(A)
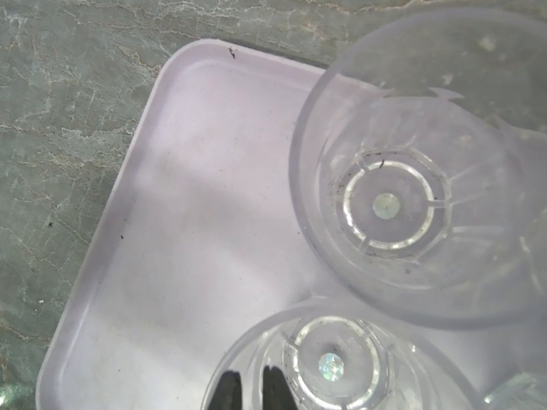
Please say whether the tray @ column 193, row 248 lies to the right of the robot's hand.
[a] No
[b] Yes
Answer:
a
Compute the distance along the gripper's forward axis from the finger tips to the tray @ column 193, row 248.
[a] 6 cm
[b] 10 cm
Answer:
b
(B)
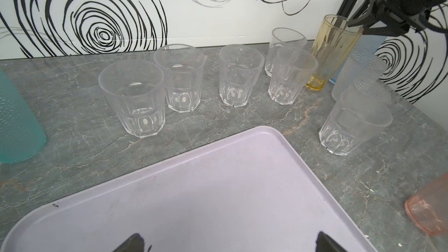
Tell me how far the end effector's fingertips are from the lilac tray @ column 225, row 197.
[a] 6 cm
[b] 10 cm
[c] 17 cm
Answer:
c
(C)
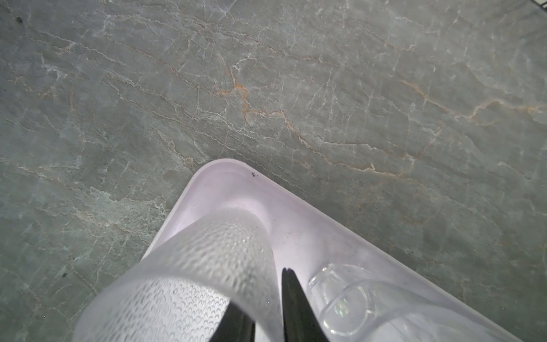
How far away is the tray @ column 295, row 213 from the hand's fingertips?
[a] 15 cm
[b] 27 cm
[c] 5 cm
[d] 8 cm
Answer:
d
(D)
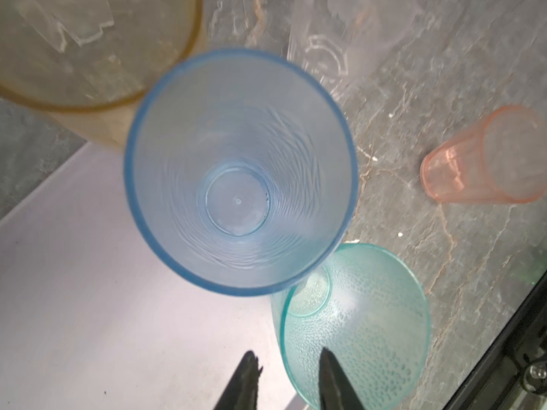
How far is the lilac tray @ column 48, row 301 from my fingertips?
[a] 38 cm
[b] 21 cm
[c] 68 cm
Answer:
b
